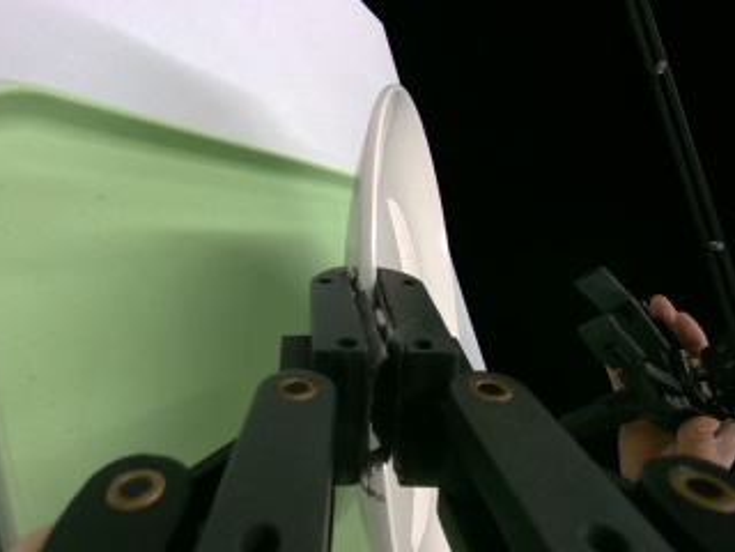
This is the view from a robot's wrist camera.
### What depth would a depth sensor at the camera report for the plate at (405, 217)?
9.5 inches

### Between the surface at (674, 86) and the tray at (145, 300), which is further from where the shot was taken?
the surface at (674, 86)

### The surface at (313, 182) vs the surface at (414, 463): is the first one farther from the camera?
yes

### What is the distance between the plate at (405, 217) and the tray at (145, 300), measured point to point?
4.9 inches

